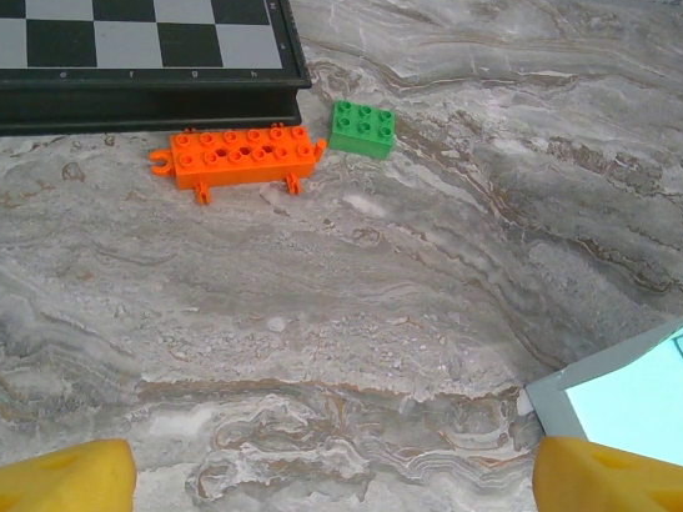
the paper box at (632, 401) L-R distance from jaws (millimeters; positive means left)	-217
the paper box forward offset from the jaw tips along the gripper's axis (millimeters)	212
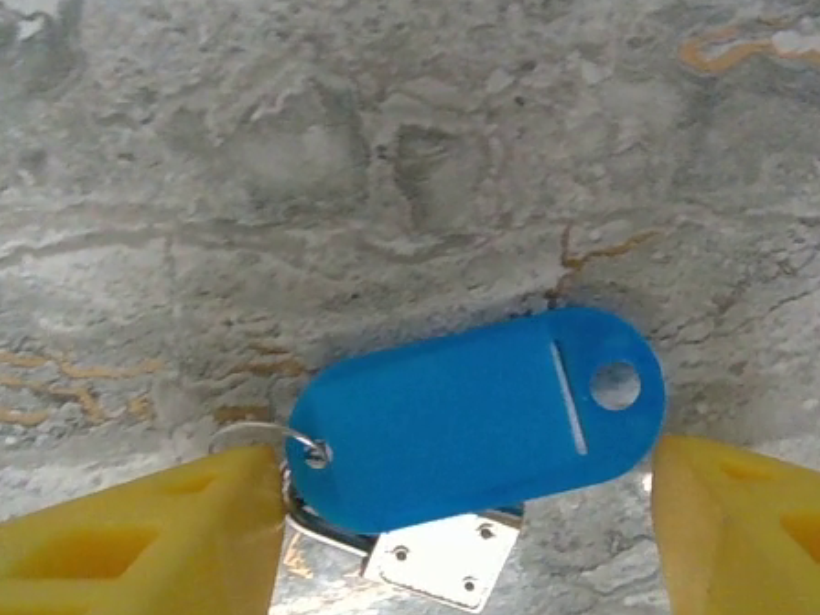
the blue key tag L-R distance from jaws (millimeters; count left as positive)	-1
